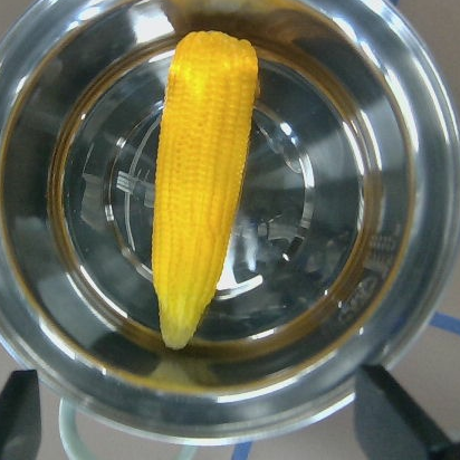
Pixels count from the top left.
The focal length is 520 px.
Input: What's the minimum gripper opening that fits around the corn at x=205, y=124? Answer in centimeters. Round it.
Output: 4 centimeters.
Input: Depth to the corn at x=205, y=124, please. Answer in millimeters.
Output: 260 millimeters.
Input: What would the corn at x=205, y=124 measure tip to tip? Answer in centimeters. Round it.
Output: 17 centimeters.
